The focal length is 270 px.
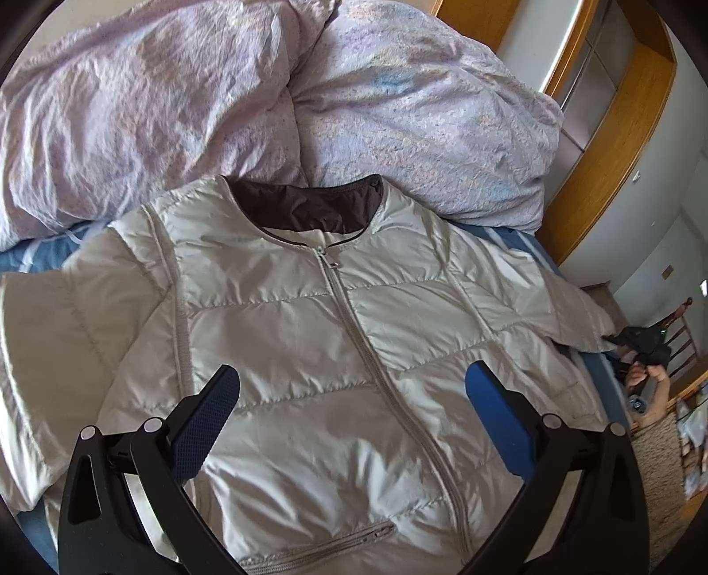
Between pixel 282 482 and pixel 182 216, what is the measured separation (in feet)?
0.794

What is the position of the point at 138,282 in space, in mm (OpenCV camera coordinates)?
(-193, -4, 189)

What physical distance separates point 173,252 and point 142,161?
11.7 centimetres

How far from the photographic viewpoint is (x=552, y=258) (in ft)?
4.247

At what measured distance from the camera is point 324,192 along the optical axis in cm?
31.8

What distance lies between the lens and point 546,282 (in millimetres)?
346

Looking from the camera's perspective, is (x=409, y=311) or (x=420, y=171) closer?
(x=409, y=311)

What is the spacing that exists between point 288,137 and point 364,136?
0.322 feet

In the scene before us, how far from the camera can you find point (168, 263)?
212 millimetres

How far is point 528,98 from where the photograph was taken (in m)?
0.335

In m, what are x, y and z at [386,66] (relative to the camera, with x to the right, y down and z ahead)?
(0.041, -0.281, 0.262)

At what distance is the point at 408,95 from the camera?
1.007 feet

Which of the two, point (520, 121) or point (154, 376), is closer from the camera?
point (154, 376)

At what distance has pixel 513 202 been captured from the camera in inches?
17.46

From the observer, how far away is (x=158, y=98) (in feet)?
0.580

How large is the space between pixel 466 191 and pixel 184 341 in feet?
1.382

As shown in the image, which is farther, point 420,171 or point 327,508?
point 420,171

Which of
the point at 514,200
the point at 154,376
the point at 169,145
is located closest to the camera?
the point at 154,376

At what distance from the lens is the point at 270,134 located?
0.872 ft

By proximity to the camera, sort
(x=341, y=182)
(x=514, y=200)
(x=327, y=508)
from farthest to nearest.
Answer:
(x=514, y=200), (x=341, y=182), (x=327, y=508)

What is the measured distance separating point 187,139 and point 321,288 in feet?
0.718

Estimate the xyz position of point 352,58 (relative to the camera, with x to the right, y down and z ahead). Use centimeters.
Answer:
(-0.2, -28.9, 25.5)

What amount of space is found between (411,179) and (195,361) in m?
0.343
